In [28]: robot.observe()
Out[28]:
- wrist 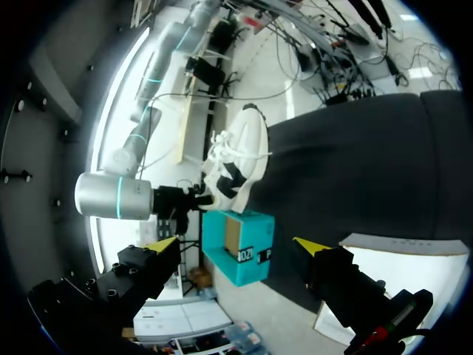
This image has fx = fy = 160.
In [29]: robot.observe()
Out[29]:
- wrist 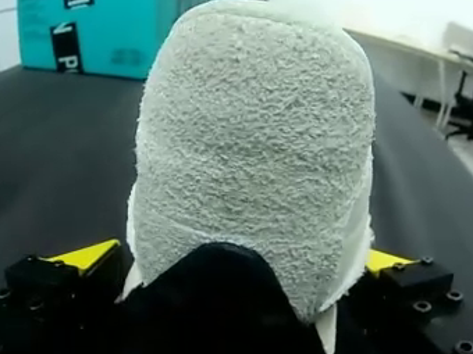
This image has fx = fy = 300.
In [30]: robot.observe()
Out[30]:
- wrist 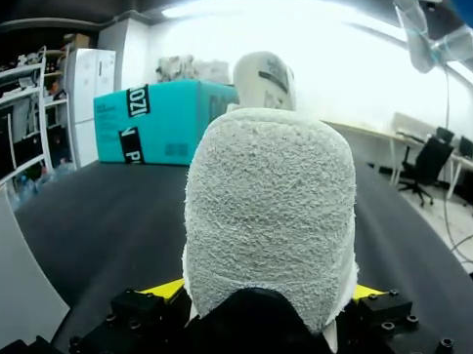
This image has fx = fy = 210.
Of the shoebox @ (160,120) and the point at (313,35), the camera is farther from the point at (313,35).
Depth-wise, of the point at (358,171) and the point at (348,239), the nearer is the point at (348,239).
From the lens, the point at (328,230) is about 0.06 meters away.
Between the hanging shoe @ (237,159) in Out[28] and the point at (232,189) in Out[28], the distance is 0.08 meters.
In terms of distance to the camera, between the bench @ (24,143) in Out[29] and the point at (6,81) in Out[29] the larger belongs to the point at (6,81) in Out[29].
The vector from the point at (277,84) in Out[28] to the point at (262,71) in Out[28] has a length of 0.53 meters.
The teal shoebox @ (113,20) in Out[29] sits 0.31 meters from the camera.
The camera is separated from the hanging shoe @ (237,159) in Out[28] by 0.30 meters.
